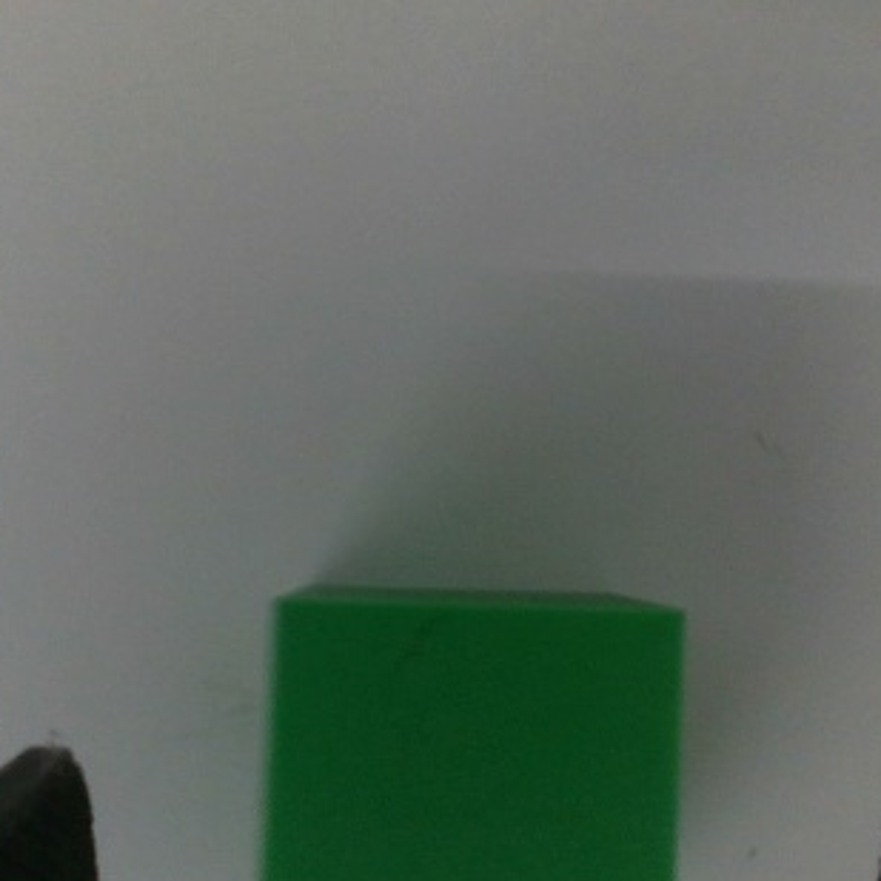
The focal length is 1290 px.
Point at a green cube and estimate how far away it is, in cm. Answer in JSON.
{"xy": [474, 805], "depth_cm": 15.4}
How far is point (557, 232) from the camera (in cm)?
19.4
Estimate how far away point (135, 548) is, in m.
0.191
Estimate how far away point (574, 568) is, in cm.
19.5
